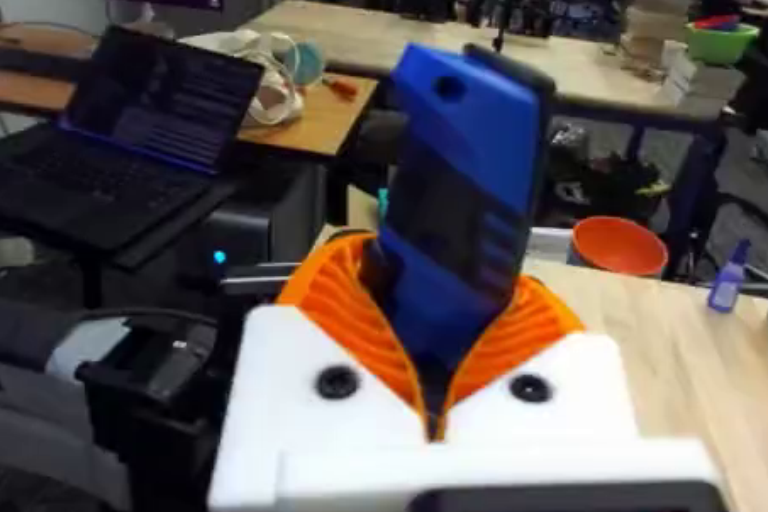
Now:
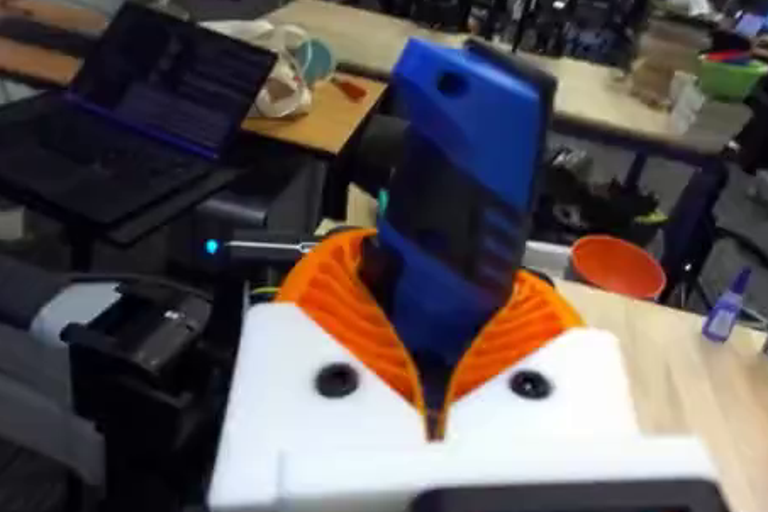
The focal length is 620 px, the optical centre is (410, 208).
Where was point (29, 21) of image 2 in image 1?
[17, 50]
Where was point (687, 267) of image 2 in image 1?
[693, 234]
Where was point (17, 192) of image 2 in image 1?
[22, 225]
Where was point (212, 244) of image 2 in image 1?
[220, 255]
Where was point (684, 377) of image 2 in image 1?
[691, 351]
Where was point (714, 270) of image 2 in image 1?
[721, 234]
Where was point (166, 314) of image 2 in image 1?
[175, 344]
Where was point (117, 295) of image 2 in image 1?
[126, 330]
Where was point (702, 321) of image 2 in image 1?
[707, 293]
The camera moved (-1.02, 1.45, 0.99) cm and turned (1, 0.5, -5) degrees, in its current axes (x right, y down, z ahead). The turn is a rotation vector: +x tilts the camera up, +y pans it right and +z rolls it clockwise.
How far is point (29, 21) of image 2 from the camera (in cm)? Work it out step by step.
Match in image 1: (17, 50)
Lens distortion: small
Without the rotation = (17, 50) rotated by (-1, -0.5, 5) degrees = (26, 27)
Shift in y = 27 - 21 = 6 px, too small to triangulate
Estimated depth ~ 178.0 cm
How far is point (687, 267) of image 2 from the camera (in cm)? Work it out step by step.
Match in image 1: (693, 234)
Lens distortion: small
Without the rotation = (693, 234) rotated by (-1, -0.5, 5) degrees = (683, 269)
Shift in x = 683 - 687 = -4 px, too small to triangulate
Estimated depth ~ 226.3 cm
